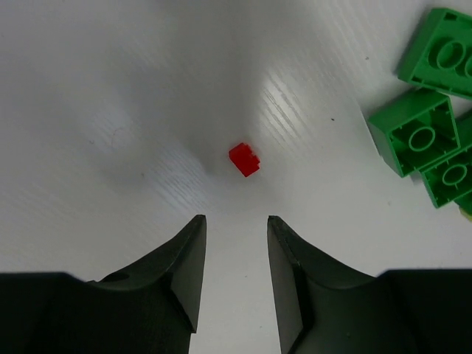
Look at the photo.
A vertical line sweeps across the photo from right to left. Which does it reach last, the small green plastic brick near (414,130) or the red lego near (243,156)?
the red lego
If a push sent the red lego near (243,156) sliding away from the dark green lego near (446,178), which direction would it head from the camera's viewpoint, left or right?
left
Swinging the camera right or left would put the dark green lego near (446,178) farther from the centre of view. Which is it?
left
